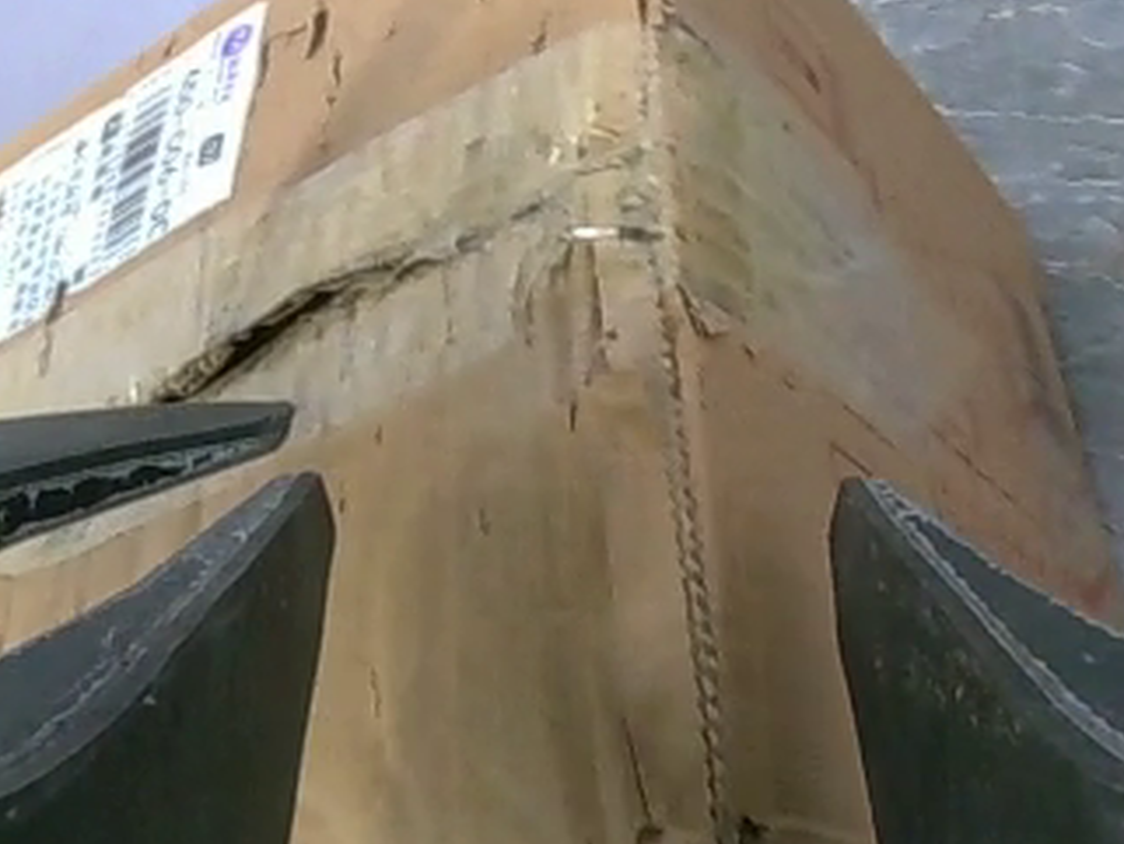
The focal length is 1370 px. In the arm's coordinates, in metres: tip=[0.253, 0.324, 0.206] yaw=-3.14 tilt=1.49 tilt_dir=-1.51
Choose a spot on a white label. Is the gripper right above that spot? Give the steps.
White label: at (152, 162)
Going straight down, the gripper lands at: (607, 522)
Offset right in the image ≈ -0.100 m
Offset up in the image ≈ 0.101 m
Image right, in the arm's axes = (cos(yaw), sin(yaw)) = (cos(-3.14), sin(-3.14)) = (-1.000, -0.002)
Image up, in the arm's axes = (-sin(yaw), cos(yaw)) = (0.002, -1.000)
Move = offset right · image right + offset up · image up = -0.100 · (-1.000, -0.002) + 0.101 · (0.002, -1.000) = (0.100, -0.101) m
Goal = tip + move = (0.253, 0.324) + (0.100, -0.101) = (0.353, 0.223) m
Length of the move = √(0.100² + (-0.101)²) = 0.142 m
Lined up (within 0.02 m)? 0.142 ≥ 0.02, so no
